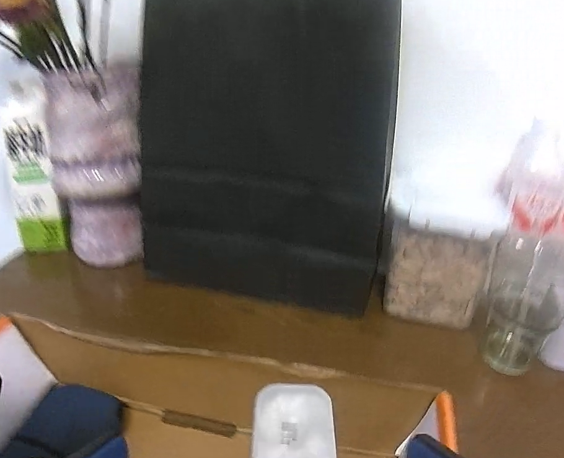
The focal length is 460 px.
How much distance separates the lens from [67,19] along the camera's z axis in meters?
0.454

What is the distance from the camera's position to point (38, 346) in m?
0.331

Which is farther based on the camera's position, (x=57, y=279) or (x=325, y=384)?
(x=57, y=279)

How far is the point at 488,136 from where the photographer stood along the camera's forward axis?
47.6 cm

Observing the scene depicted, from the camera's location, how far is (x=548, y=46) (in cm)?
41.6

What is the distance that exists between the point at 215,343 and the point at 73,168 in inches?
10.34

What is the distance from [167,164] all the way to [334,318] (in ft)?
0.780

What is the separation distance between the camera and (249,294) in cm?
49.5

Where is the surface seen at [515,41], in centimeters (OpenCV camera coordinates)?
(24.7, -21.6, 42.7)

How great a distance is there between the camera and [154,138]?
0.471 m

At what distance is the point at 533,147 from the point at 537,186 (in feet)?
0.136

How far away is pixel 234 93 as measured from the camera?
43.2 centimetres

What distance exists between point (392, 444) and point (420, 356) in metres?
0.137

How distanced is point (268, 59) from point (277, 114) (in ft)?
0.177

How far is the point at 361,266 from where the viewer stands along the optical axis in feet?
1.462

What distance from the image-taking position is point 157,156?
1.565 feet

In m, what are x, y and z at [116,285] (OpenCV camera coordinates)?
(-0.193, 0.061, 0.514)

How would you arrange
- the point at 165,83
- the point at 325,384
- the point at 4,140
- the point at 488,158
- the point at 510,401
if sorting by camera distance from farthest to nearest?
the point at 4,140 > the point at 488,158 > the point at 165,83 > the point at 510,401 > the point at 325,384

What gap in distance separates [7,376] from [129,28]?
44.5cm

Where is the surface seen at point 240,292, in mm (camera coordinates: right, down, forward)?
(-45, 68, 497)

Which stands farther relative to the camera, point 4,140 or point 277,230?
point 4,140

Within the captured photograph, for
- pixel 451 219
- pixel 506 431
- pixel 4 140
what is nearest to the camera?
pixel 506 431

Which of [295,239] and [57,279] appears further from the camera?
[57,279]
